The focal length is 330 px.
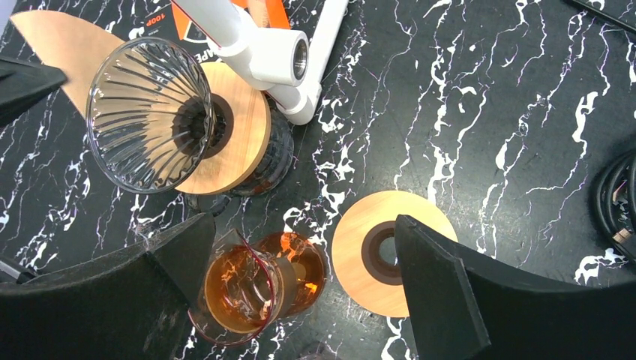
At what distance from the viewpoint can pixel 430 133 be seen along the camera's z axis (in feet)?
1.130

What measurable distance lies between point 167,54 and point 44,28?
150 millimetres

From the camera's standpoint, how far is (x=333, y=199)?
35.9 centimetres

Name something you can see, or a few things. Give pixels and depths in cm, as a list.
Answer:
- dripper (146,112): 27.6 cm
- filter (52,45): 28.3 cm

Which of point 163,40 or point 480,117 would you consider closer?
point 163,40

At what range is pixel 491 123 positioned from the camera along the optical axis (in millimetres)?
331

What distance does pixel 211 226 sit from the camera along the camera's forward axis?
0.498 ft

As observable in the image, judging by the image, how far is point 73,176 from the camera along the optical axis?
449mm

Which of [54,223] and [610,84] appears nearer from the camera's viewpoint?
[610,84]

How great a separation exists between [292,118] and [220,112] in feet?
0.278

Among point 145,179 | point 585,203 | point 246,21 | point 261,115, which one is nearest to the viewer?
point 246,21

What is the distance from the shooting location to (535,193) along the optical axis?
1.028 ft

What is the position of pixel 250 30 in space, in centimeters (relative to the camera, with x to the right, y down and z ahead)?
(-4.4, -10.0, 21.1)

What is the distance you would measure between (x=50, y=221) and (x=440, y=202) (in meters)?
0.512

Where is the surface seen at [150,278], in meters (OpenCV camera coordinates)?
(-0.048, 0.027, 0.093)

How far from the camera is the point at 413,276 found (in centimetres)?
12.1

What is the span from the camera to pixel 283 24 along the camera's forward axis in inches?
13.80

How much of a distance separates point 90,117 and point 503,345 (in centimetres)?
28.2
